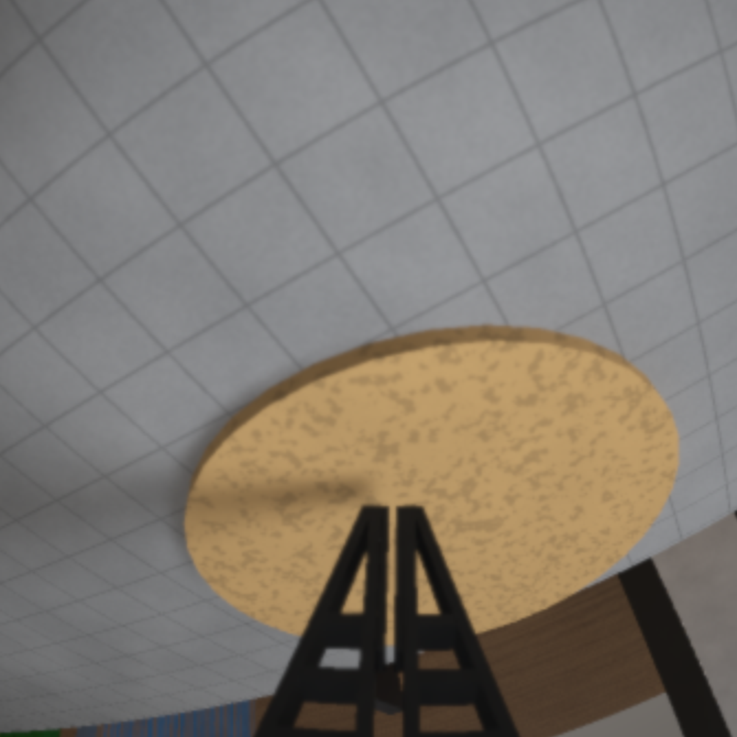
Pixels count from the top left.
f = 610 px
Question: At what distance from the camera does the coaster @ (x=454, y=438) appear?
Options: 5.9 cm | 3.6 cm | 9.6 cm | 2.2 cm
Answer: 9.6 cm

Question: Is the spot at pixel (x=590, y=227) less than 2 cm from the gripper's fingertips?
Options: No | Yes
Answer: No

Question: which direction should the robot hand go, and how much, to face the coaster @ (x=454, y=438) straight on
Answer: Right: 1.0 cm and up: 1.0 cm.

